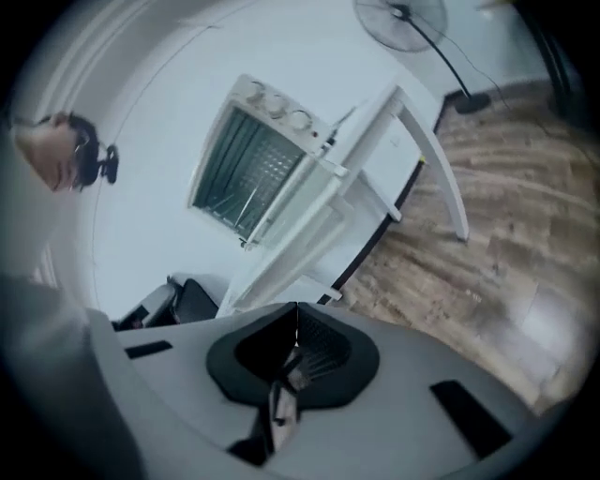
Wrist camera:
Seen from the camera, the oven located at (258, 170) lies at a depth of fifty-three centimetres.
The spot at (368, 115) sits twenty-two centimetres from the camera.
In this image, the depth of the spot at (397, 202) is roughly ninety-two centimetres.
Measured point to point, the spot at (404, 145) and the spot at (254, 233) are one hundred twenty-three centimetres apart.
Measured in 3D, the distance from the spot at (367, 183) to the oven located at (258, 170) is sixty-four centimetres.
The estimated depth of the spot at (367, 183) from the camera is seventy-nine centimetres.
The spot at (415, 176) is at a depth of ninety centimetres.
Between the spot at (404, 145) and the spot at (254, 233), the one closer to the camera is the spot at (254, 233).
